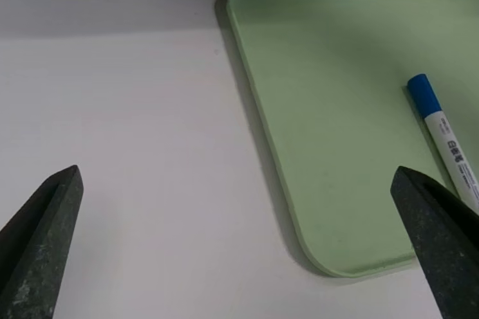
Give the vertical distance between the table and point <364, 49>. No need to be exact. 0.00 m
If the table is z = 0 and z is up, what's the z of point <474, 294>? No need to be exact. 0.20 m
